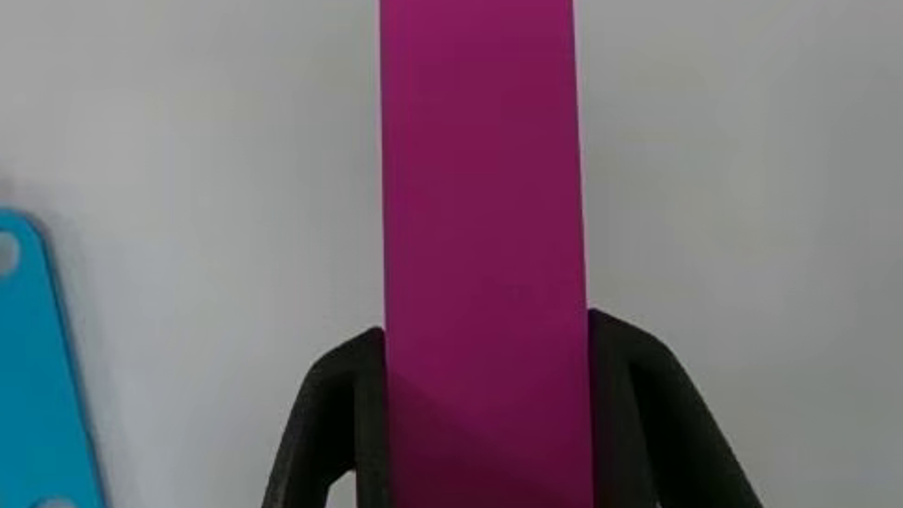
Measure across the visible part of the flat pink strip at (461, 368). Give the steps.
Real size ≈ 2.0 cm
Opposite edges: (387, 372), (589, 362)
Size in the image = √((589 − 387)² + (372 − 362)²) = 202 px
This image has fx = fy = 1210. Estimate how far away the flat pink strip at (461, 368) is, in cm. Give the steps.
Depth = focal length × real size ÷ size in the image = 1210 × 2.0 ÷ 202 = 12.0 cm
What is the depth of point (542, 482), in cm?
11.9
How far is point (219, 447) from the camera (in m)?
0.22
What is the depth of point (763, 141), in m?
0.24
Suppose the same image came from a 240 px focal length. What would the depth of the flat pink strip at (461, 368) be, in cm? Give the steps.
Depth = focal length × real size ÷ size in the image = 240 × 2.0 ÷ 202 = 2.4 cm
